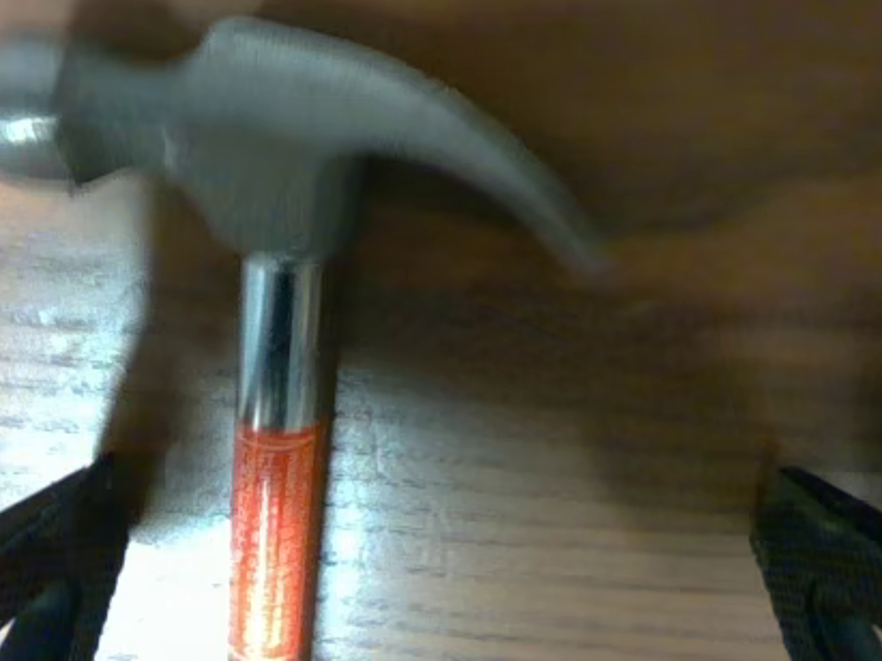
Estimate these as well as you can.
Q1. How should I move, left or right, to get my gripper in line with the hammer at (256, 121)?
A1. left

